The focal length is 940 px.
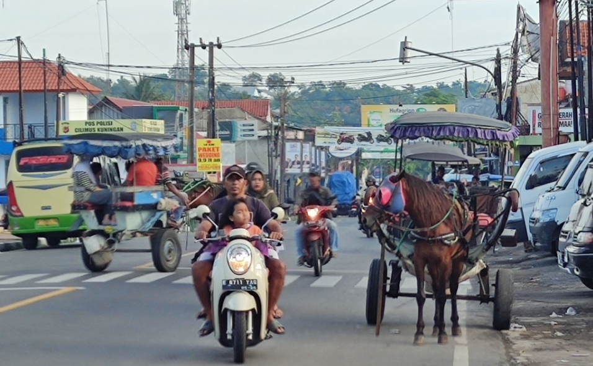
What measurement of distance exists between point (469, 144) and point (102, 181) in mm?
7433

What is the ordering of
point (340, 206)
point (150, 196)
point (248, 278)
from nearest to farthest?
point (248, 278), point (150, 196), point (340, 206)

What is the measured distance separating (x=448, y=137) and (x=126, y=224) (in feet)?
20.2

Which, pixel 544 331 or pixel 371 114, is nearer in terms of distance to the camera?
pixel 544 331

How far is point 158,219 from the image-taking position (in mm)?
16016

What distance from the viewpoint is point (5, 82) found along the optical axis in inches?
2234

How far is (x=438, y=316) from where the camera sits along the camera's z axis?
9.28 metres

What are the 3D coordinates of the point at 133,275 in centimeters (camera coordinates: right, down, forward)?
(-272, 153, 1562)

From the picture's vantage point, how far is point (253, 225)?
848 centimetres

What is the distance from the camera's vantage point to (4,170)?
54.2 m

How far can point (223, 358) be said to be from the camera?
8289mm

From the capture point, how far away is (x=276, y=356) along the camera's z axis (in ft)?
27.6

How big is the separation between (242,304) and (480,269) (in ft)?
11.9

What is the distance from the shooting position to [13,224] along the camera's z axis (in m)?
22.5

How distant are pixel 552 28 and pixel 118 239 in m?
17.6

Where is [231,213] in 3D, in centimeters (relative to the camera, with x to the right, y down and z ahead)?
(-59, 28, 859)

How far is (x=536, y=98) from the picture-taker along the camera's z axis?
59.7 m

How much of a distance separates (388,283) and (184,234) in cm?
2000

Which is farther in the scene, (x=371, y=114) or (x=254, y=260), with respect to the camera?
(x=371, y=114)

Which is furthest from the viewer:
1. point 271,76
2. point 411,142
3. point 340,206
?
point 271,76

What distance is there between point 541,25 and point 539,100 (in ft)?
107

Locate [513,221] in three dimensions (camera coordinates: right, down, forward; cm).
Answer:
(491, 87, 2119)

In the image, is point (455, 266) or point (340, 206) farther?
point (340, 206)
